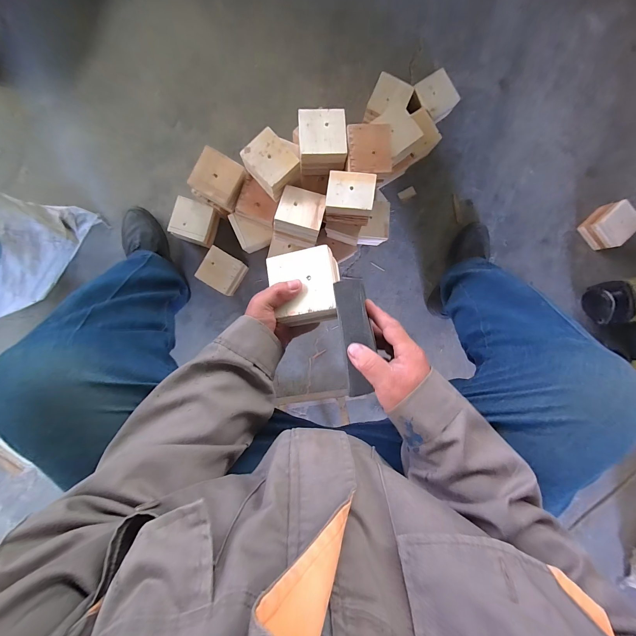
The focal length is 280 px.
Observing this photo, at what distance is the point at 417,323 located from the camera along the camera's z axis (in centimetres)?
81.8

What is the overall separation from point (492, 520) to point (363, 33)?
1.09 meters

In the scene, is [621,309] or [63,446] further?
[621,309]

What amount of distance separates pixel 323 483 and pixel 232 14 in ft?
3.70

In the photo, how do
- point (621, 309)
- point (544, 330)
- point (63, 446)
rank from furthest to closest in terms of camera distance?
point (621, 309) > point (544, 330) > point (63, 446)

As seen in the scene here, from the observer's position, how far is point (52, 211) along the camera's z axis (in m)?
0.76

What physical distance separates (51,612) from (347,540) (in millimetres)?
191

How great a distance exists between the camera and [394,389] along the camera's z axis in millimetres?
307

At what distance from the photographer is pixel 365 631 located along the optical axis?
0.507 feet

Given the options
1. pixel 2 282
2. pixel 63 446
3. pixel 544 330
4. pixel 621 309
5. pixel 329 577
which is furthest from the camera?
pixel 621 309

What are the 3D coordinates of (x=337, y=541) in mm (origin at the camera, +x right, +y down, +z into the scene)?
(13, 142, 177)

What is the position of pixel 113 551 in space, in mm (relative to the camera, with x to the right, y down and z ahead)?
(-140, 160, 191)

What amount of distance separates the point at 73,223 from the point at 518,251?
125.7 cm

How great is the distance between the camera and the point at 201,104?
795mm

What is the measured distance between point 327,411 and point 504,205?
2.572ft

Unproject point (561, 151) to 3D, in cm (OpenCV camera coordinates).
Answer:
(70.6, -48.3, 81.6)

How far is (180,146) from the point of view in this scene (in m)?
0.78

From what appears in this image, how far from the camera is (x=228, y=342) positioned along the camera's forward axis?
1.170 ft

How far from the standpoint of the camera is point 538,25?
2.551 feet

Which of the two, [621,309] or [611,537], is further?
[611,537]

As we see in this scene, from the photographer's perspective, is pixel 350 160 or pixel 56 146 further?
pixel 56 146

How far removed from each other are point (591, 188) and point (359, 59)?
767 mm

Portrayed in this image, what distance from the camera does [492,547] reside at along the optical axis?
18.6cm
